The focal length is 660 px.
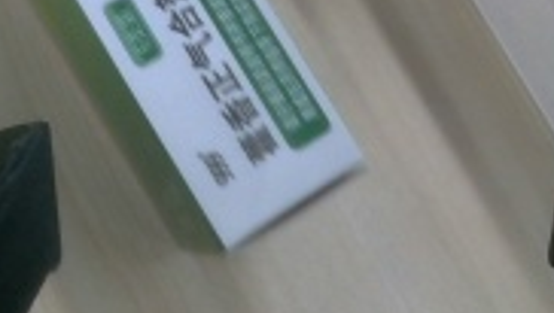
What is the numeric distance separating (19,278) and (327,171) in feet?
0.153

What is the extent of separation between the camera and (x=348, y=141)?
0.105 metres

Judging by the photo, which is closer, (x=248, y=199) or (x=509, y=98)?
(x=248, y=199)

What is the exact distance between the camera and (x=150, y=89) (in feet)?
0.323

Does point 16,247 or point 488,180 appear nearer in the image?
point 16,247

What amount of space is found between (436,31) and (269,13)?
12.7cm

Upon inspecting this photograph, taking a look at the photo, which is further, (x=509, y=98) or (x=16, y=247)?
(x=509, y=98)

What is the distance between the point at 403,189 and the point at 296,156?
11.3cm

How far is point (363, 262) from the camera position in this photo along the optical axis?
0.665 feet

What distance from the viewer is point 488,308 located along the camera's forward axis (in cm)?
21.0

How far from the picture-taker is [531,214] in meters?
0.218

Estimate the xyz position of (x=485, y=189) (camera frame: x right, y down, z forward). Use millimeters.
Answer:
(66, 10, 215)

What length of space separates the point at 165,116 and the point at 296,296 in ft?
0.364

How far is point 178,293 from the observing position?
18.8 centimetres

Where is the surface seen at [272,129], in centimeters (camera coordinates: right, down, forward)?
(-0.1, -0.4, 10.2)

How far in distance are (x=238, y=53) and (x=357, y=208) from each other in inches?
4.37

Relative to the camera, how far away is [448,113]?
216 millimetres

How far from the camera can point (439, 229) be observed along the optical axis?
0.689ft

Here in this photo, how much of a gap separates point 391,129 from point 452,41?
1.50 inches

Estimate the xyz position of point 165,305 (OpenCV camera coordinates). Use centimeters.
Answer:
(-3.1, 4.1, 18.7)

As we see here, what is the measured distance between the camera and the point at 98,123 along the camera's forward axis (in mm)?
190
